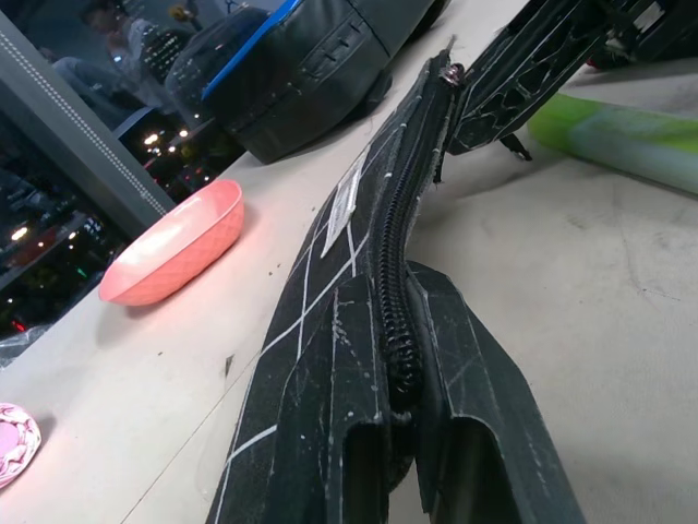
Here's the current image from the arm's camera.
the green highlighter at pixel <621, 137> camera range ... 16.8 centimetres.
range to point <492, 60> ... 16.4 centimetres.
point <518, 203> z distance from camera ... 18.8 centimetres.
point <215, 272> vs point <694, 186> nearer ... Point <694, 186>.
